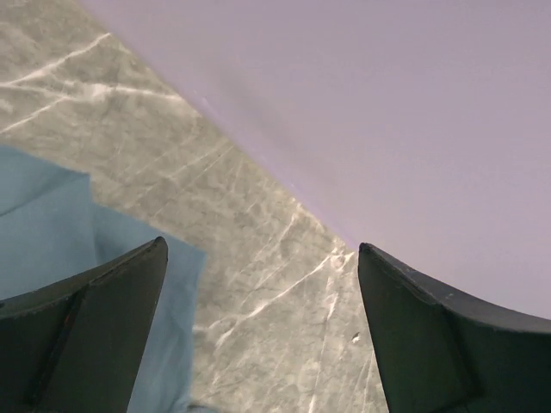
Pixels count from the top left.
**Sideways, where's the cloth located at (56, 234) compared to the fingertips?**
left by 134 mm

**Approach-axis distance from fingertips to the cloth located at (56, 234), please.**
40 mm

